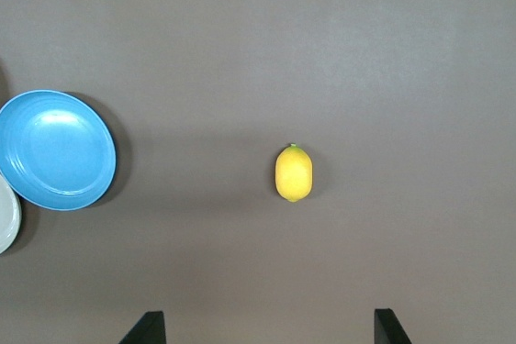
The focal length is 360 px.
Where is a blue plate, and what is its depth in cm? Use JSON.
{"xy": [56, 147], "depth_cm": 58.9}
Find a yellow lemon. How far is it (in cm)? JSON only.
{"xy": [293, 163], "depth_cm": 54.8}
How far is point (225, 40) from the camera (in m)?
0.558
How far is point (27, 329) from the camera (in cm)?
69.2
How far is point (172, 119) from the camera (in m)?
0.589
